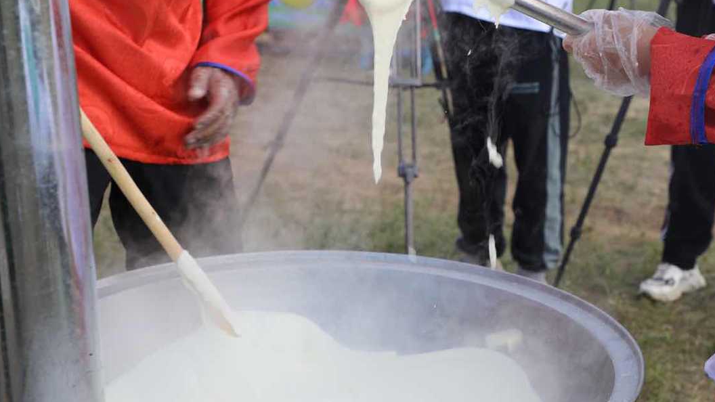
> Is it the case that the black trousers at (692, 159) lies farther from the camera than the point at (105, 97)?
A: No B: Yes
B
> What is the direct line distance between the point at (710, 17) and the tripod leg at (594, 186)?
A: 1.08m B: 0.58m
B
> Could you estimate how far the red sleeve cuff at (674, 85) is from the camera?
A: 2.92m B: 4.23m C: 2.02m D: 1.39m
C
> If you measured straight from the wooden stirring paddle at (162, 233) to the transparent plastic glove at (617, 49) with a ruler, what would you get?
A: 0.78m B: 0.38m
A
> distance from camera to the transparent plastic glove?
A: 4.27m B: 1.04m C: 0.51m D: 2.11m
D
